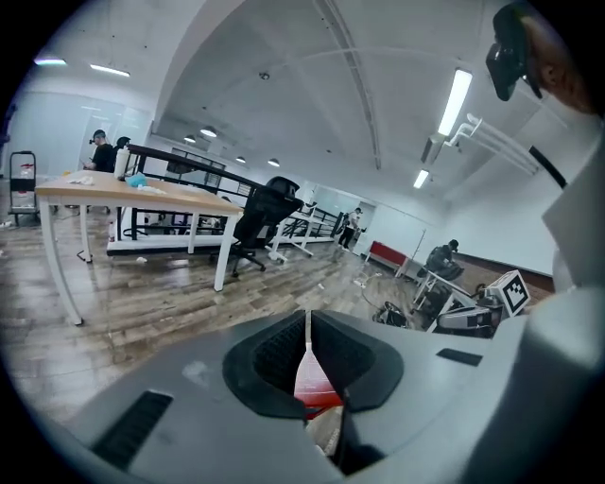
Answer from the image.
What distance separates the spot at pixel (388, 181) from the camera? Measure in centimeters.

450.2 centimeters

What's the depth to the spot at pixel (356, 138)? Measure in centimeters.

350.4 centimeters

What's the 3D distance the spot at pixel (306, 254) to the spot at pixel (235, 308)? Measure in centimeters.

209.0 centimeters

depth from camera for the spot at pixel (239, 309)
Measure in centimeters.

103.9 centimeters

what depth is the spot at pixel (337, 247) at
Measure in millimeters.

4994 millimeters

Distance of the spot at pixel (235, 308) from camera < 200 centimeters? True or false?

true

